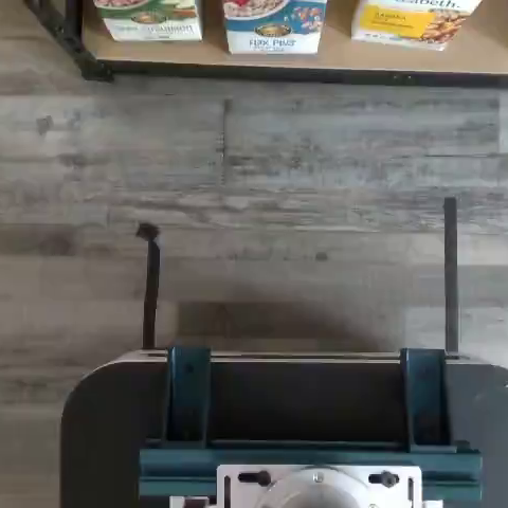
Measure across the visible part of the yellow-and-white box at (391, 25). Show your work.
True size ≈ 14.3 cm
Edge pixels: (351, 25), (460, 25)
Apparent size = 460 − 351 = 109 px
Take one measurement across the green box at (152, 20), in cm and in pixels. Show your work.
True size ≈ 12.8 cm
Edge pixels: (103, 20), (201, 20)
Apparent size = 201 − 103 = 98 px
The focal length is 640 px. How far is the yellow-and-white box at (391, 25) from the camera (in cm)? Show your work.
Distance = focal length × true size / apparent size = 640 × 14.3 / 109 = 84.0 cm
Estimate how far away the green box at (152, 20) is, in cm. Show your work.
Distance = focal length × true size / apparent size = 640 × 12.8 / 98 = 83.6 cm
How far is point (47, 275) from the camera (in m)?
0.998
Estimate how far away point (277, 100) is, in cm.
99.0
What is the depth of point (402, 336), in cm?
97.8
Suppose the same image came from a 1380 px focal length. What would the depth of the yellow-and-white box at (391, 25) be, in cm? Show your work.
Distance = focal length × true size / apparent size = 1380 × 14.3 / 109 = 181.0 cm
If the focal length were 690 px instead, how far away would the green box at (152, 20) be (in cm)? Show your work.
Distance = focal length × true size / apparent size = 690 × 12.8 / 98 = 90.1 cm
